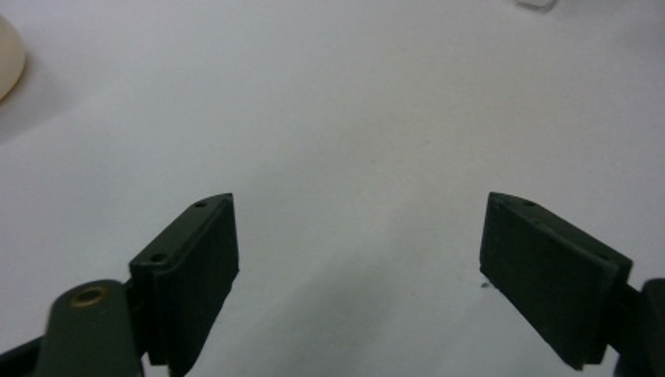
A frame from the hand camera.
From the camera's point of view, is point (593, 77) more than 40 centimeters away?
no

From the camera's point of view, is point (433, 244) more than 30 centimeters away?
no

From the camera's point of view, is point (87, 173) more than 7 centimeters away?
yes

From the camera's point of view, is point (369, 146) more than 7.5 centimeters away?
yes

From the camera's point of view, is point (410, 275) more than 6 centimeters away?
yes

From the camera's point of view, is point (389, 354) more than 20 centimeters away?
no

